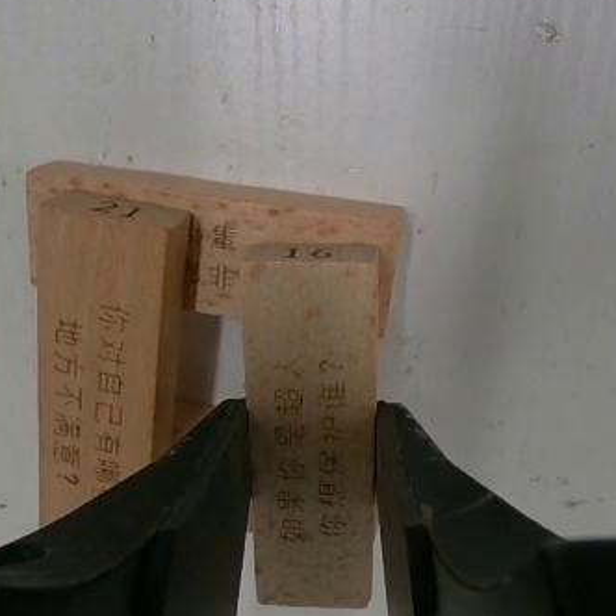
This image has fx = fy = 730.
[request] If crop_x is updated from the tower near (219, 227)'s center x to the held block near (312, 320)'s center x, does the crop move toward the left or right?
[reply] right
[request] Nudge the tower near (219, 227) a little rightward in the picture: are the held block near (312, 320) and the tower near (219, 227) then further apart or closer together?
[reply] closer together
